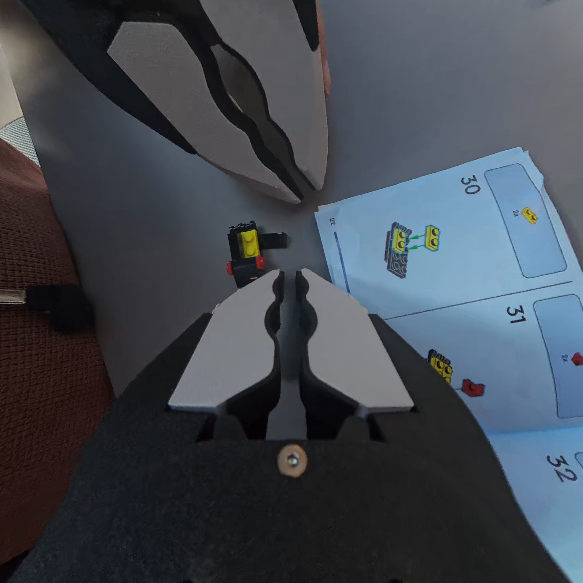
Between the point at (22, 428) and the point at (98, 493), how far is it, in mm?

146 mm

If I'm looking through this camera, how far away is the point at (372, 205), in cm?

13.1 cm

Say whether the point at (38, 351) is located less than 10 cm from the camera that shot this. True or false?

false

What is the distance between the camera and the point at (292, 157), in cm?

11.5 cm

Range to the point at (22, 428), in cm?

13.5 cm

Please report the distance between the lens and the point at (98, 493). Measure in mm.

47 mm

